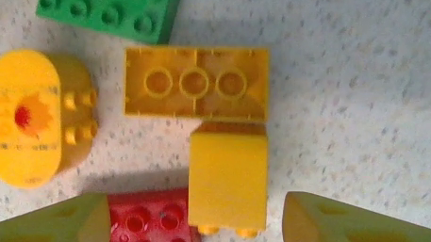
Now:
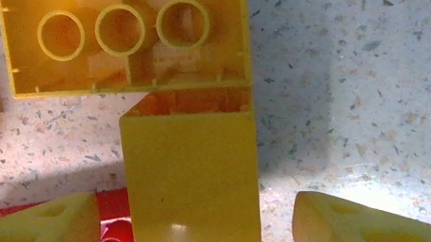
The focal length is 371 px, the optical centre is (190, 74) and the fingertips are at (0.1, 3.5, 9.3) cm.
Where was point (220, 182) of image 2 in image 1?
[245, 177]
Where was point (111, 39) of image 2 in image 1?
[187, 87]
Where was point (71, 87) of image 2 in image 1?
[160, 112]
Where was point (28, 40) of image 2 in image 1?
[137, 82]
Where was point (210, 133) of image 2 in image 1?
[244, 146]
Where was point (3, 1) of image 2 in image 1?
[127, 59]
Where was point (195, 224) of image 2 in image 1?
[227, 202]
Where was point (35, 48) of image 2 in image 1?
[140, 88]
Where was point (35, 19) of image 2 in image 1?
[144, 71]
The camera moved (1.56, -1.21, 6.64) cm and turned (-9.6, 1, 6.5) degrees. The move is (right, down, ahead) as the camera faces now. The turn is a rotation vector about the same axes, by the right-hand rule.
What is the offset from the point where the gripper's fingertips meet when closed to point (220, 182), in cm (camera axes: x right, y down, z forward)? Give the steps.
In image 1: (245, 177)
Lens distortion: small
Without the rotation = (245, 177) rotated by (9.6, -1, -6.5) degrees = (244, 106)
Disparity in y = 106 - 182 = -76 px
Pixels from centre = 106 - 74 = 32 px
Depth = (focal length * move down - pixels from centre * move ahead) / disparity = (371 * (-1.21) - 32 * 6.64) / (-76) = (-448.91 - 212.48) / (-76) = -661.39 / (-76) = 8.7 cm
Right of the camera = (x - centre x) * depth / focal length = (220 - 190) * 8.7 / 371 = 0.7 cm
Down from the camera = (y - centre y) * depth / focal length = (182 - 74) * 8.7 / 371 = 2.5 cm
Offset = (right, down, depth) - fingertips = (0.7, 2.5, 8.7) - (0.1, 3.5, 9.3) = (0.6, -1.0, -0.6) cm
Would closing now pinch that exact spot? maybe
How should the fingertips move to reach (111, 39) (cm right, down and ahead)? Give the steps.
In image 1: (187, 87)
Lens distortion: small
Without the rotation = (187, 87) rotated by (9.6, -1, -6.5) degrees = (178, 25)
Disparity in x = 178 - 111 = 67 px
Pixels from centre = 178 - 190 = -12 px
Depth = (focal length * move right - pixels from centre * move ahead) / disparity = (371 * 1.56 - (-12) * 6.64) / 67 = (578.76 - (-79.68)) / 67 = 658.44 / 67 = 9.8 cm
Right of the camera = (x - centre x) * depth / focal length = (111 - 190) * 9.8 / 371 = -2.1 cm
Down from the camera = (y - centre y) * depth / focal length = (39 - 74) * 9.8 / 371 = -0.9 cm
Offset = (right, down, depth) - fingertips = (-2.1, -0.9, 9.8) - (0.1, 3.5, 9.3) = (-2.2, -4.4, 0.5) cm
Would closing now pinch that exact spot? no
